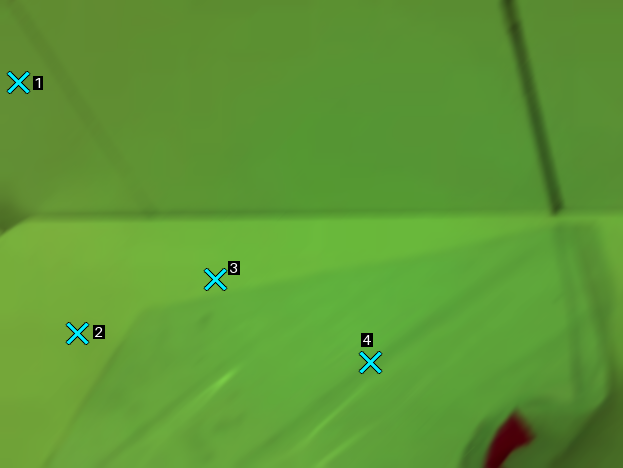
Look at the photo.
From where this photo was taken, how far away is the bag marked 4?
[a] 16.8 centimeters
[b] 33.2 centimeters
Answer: [b] 33.2 centimeters
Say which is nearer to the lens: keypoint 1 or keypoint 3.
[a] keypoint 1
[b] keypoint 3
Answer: [b] keypoint 3
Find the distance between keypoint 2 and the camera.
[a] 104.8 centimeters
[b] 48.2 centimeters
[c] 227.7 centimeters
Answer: [b] 48.2 centimeters
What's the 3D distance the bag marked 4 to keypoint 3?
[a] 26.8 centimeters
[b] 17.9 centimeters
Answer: [b] 17.9 centimeters
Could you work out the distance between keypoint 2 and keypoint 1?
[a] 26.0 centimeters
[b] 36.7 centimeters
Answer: [a] 26.0 centimeters
